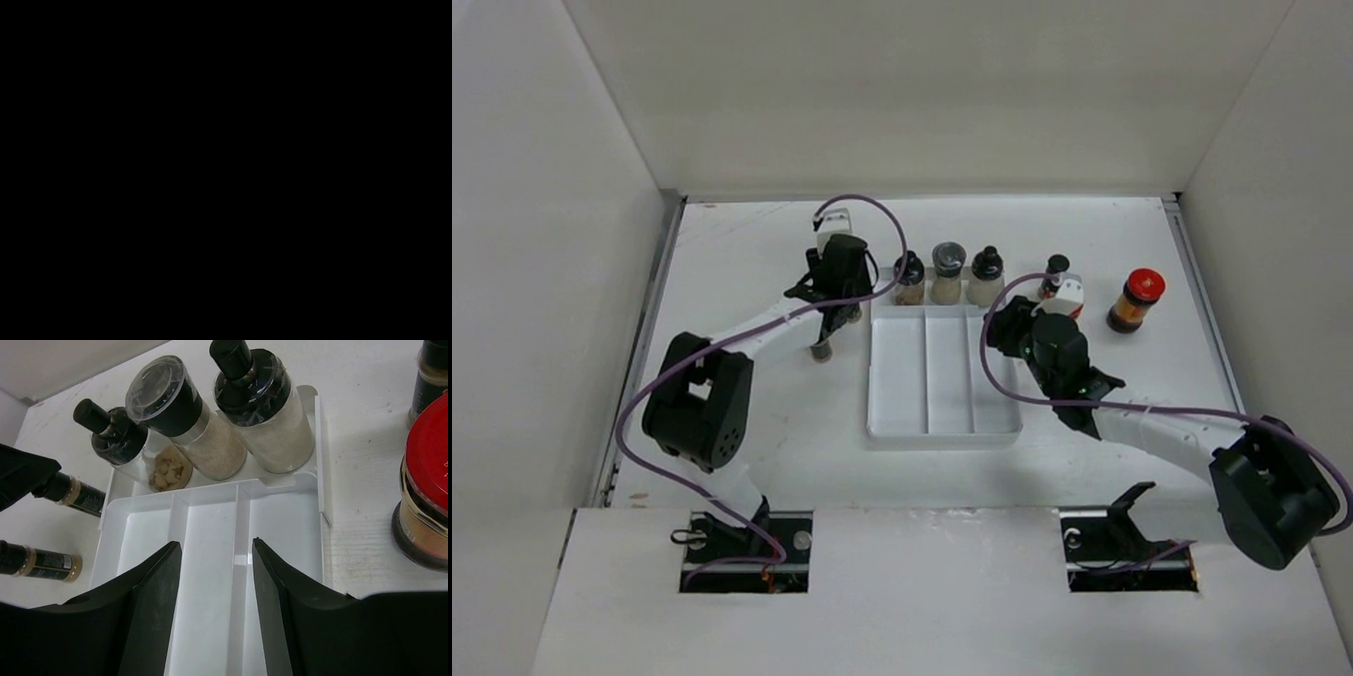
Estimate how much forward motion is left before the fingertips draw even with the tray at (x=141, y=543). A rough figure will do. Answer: 11 cm
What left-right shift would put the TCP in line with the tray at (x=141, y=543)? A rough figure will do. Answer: left: 10 cm
